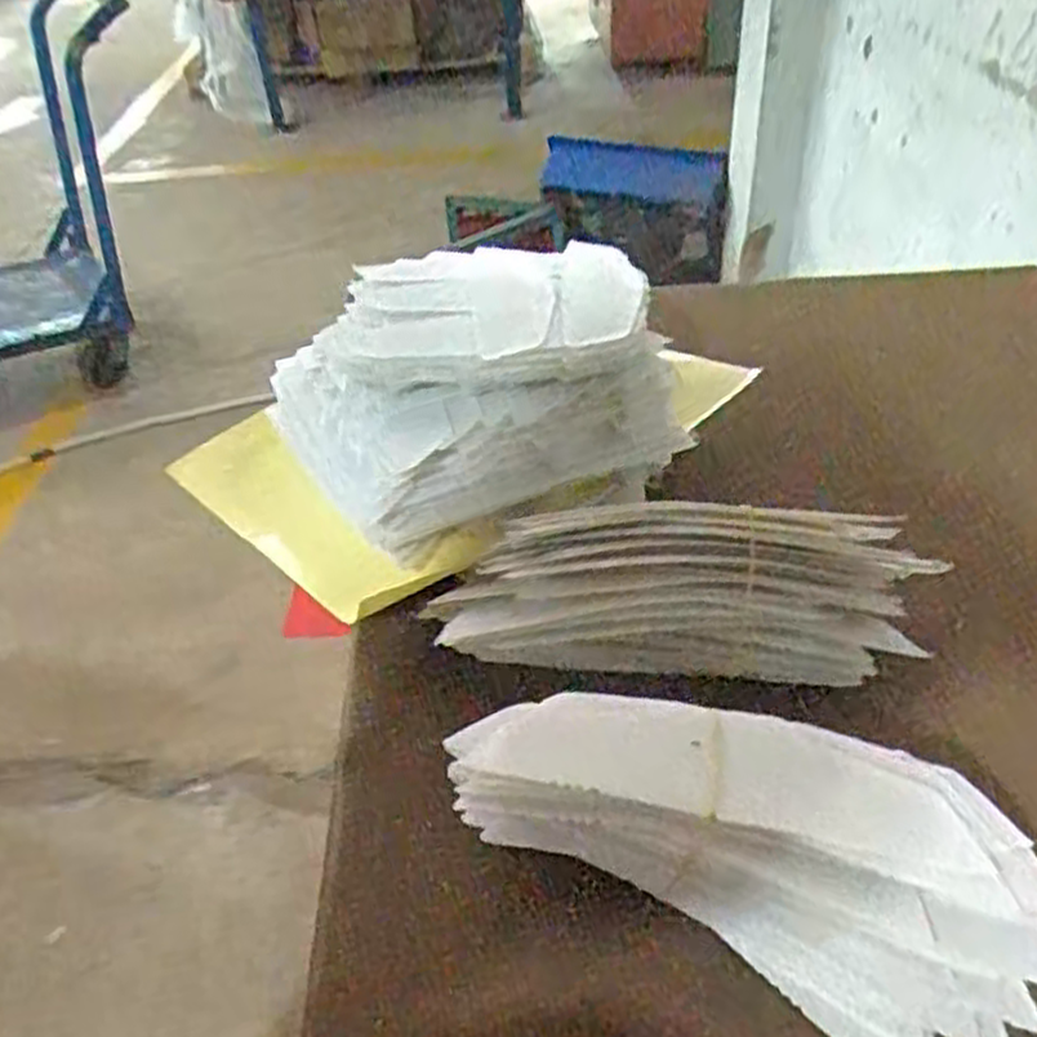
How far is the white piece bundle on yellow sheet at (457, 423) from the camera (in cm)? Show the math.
Endpoints: (277, 426), (650, 290)
Physical size ≈ 24.4 cm
Apparent size = √((650 - 277)² + (426 - 290)²) = 397 px
Focal length ≈ 950 px
Distance from the camera = focal length · physical size / apparent size = 950 · 24.4 / 397 = 58.4 cm
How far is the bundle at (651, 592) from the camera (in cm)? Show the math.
Endpoints: (419, 615), (923, 649)
Physical size ≈ 25.3 cm
Apparent size = √((923 - 419)² + (649 - 615)²) = 505 px
Distance from the camera = focal length · physical size / apparent size = 950 · 25.3 / 505 = 47.6 cm
